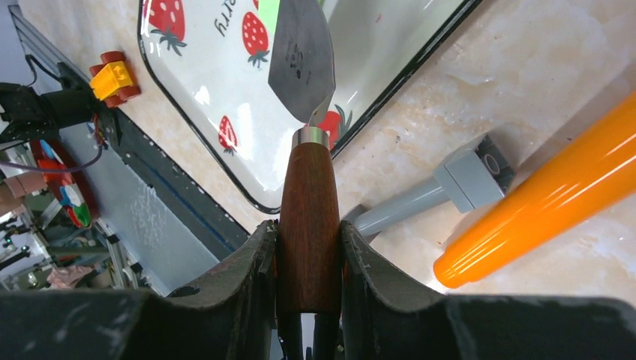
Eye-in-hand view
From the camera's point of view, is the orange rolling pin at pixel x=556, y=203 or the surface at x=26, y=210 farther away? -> the surface at x=26, y=210
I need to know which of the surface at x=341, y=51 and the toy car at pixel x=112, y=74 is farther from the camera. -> the toy car at pixel x=112, y=74
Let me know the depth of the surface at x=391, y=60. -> approx. 0.214 meters
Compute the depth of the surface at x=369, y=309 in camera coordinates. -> approx. 0.062 meters
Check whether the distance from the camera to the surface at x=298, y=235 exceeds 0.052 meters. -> yes
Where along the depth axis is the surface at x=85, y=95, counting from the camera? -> approx. 0.573 meters
